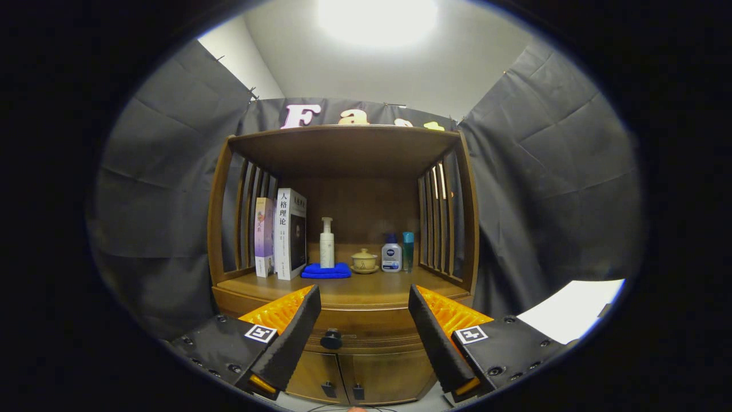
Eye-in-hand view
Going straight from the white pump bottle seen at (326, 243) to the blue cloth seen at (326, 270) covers 4in.
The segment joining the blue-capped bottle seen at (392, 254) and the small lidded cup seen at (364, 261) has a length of 3in.
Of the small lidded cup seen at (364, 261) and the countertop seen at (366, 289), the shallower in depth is the countertop.
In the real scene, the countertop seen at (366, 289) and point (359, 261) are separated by 6in, point to point.
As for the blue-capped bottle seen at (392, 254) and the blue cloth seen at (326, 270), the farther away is the blue-capped bottle.
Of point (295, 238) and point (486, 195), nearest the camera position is point (295, 238).
